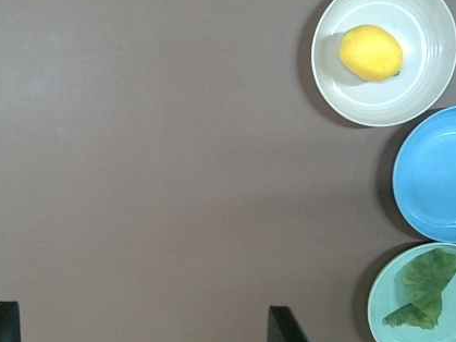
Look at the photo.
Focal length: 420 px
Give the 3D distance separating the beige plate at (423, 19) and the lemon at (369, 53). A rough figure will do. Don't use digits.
Five inches.
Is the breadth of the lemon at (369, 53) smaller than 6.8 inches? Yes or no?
Yes.
